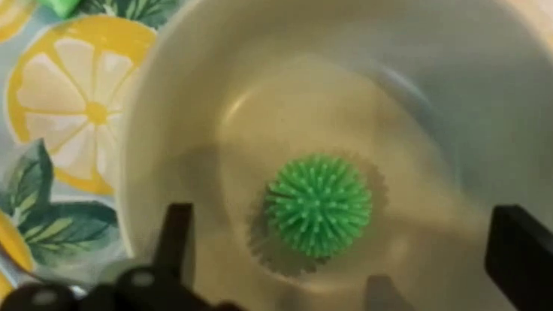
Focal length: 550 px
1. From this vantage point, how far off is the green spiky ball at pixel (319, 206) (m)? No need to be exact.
approximately 0.20 metres
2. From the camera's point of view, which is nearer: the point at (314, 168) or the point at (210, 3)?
the point at (210, 3)
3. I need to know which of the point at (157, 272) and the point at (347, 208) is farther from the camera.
the point at (347, 208)
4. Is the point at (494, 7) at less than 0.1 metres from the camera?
no
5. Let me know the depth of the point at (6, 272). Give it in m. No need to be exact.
approximately 0.21 metres
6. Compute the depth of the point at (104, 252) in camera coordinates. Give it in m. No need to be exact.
approximately 0.22 metres
